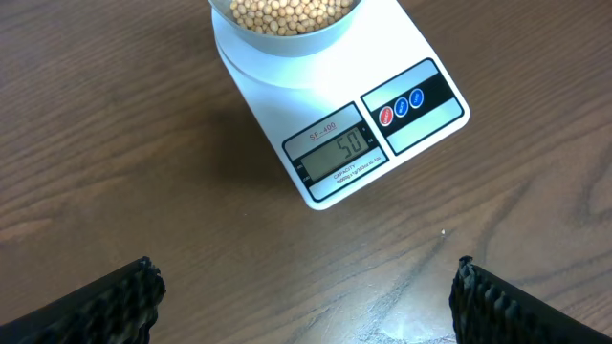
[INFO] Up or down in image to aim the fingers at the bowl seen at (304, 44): up
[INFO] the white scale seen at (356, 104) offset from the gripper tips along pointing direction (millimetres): 174
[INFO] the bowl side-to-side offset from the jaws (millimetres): left by 2
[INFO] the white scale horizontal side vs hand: right
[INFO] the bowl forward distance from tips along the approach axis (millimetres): 150
